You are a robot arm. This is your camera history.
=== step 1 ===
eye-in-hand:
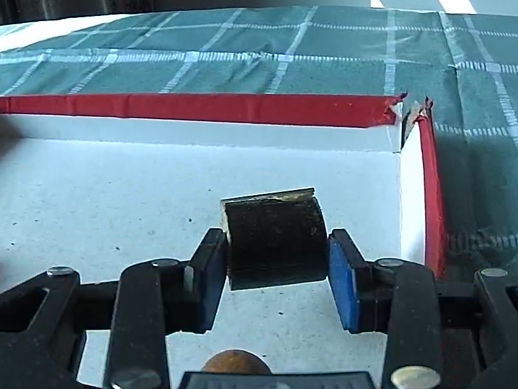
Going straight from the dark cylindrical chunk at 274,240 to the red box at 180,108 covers 18.4 centimetres.
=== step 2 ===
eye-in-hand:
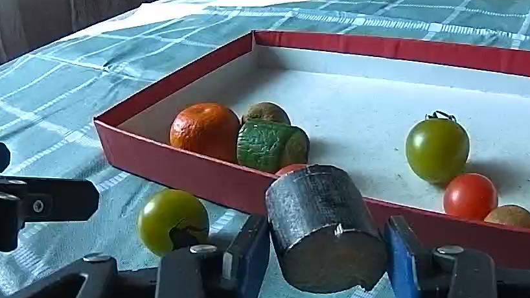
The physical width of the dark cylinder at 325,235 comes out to 2.5 centimetres.
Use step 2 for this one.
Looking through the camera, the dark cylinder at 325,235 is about 11.2 centimetres away.
